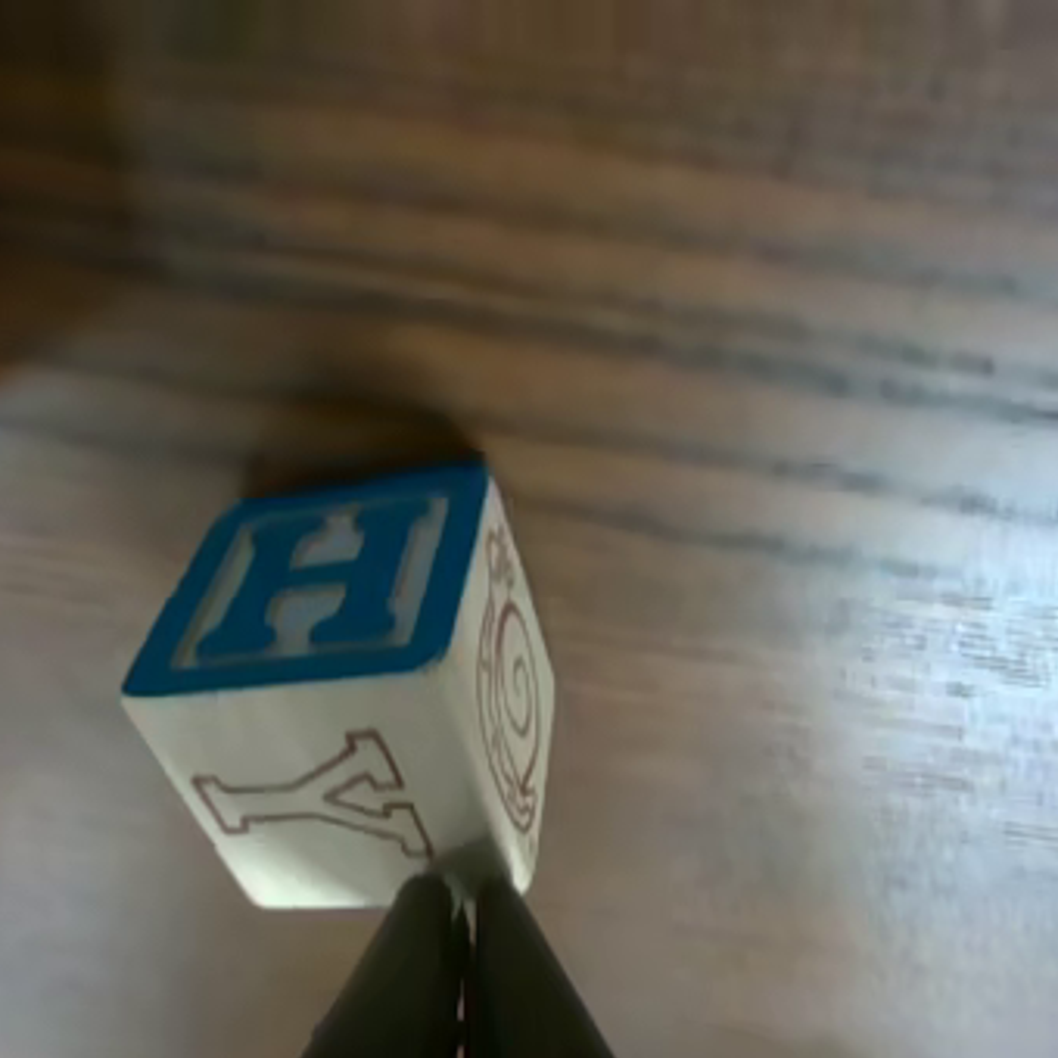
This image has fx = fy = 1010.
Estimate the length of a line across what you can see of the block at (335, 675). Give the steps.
Actual size ≈ 4.0 cm
Edges: (306, 497), (374, 902)
Size in the image = √((374 - 306)² + (902 - 497)²) = 411 px
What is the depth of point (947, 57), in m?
0.073
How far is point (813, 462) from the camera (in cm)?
9.5
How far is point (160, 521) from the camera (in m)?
0.112
